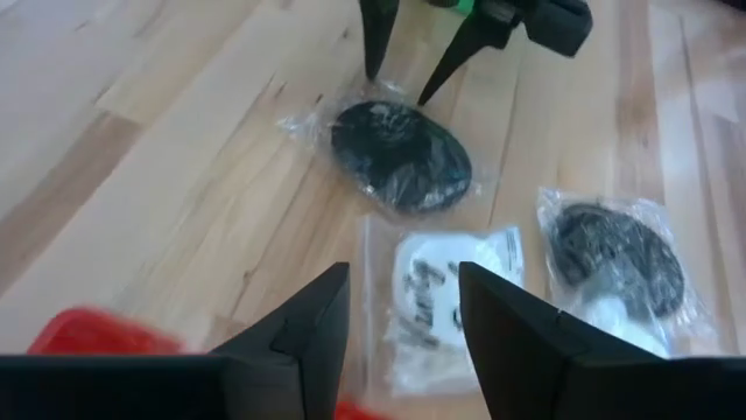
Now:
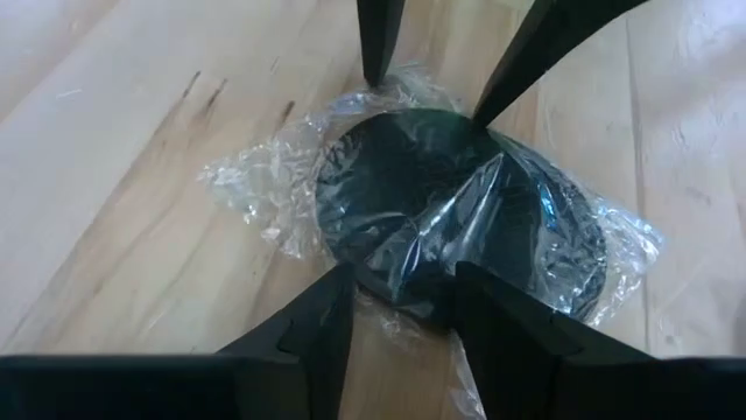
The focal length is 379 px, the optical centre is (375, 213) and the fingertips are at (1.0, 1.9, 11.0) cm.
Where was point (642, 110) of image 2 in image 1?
[516, 114]
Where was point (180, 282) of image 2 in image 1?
[265, 170]
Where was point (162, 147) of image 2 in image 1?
[256, 111]
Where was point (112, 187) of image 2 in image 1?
[233, 128]
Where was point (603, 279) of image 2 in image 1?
[468, 184]
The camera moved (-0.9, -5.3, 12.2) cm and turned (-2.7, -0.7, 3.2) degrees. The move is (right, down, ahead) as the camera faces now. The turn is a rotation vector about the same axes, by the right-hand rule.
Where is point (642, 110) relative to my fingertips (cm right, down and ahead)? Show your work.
In image 1: (516, 114)
Lens distortion: small
With the camera's turn undone = (516, 114) rotated by (2.7, 0.7, -3.2) degrees = (517, 86)
Parallax in x = 517 - 642 = -125 px
Pixels from centre = 517 - 375 = 142 px
Depth = (focal length * move right - pixels from centre * move ahead) / parallax = (379 * (-0.9) - 142 * 12.2) / (-125) = (-341.1 - 1732.4) / (-125) = -2073.5 / (-125) = 16.6 cm
Right of the camera ~ 11.9 cm
Down from the camera ~ -4.6 cm
From the fingertips = (right, down, depth) - fingertips = (11.9, -4.6, 16.6) - (1.0, 1.9, 11.0) = (10.9, -6.5, 5.6) cm
Is that point where the fingertips would close? no
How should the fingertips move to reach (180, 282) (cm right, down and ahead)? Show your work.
In image 1: (265, 170)
Lens distortion: small
With the camera's turn undone = (265, 170) rotated by (2.7, 0.7, -3.2) degrees = (267, 158)
Parallax in y = 158 - 282 = -124 px
Pixels from centre = 158 - 213 = -55 px
Depth = (focal length * move down - pixels from centre * move ahead) / parallax = (379 * (-5.3) - (-55) * 12.2) / (-124) = (-2008.7 - (-671)) / (-124) = -1337.7 / (-124) = 10.8 cm
Right of the camera = (x - centre x) * depth / focal length = (180 - 375) * 10.8 / 379 = -5.6 cm
Down from the camera = (y - centre y) * depth / focal length = (282 - 213) * 10.8 / 379 = 2.0 cm
From the fingertips = (right, down, depth) - fingertips = (-5.6, 2.0, 10.8) - (1.0, 1.9, 11.0) = (-6.6, 0.1, -0.2) cm
Is that point where the fingertips would close? no
